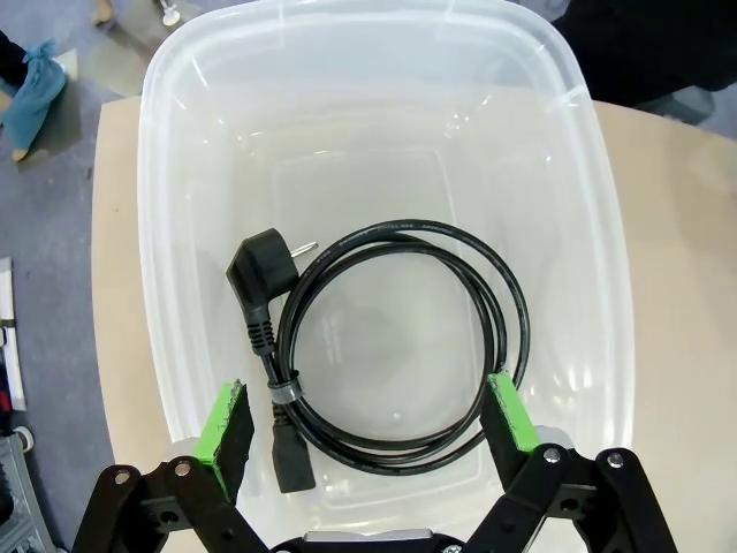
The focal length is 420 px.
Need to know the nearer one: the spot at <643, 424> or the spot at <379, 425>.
the spot at <379, 425>
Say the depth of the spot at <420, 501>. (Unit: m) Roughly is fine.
about 0.28 meters
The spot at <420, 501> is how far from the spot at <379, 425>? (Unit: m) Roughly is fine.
about 0.07 meters
